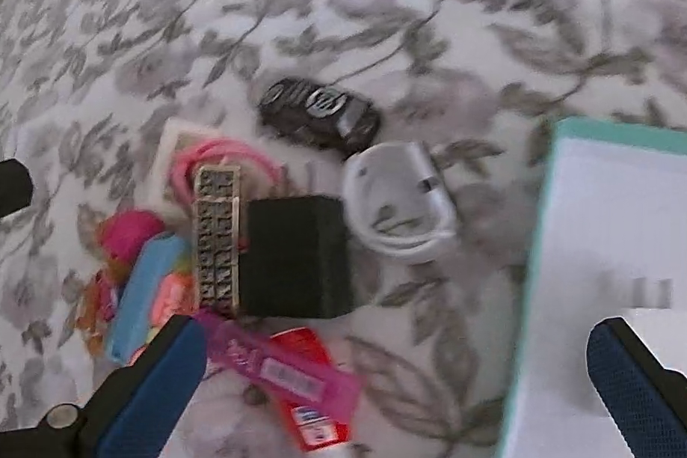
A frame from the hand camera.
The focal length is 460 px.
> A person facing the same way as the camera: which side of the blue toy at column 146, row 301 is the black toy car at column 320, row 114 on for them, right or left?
Right
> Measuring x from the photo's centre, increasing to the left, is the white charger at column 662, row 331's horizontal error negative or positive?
Negative
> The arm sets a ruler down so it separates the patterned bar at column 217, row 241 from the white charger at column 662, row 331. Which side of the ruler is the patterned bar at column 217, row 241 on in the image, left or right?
Left
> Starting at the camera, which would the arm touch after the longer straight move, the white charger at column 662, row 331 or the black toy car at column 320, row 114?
The black toy car
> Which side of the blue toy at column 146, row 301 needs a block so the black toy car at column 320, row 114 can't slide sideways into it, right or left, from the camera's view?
Right
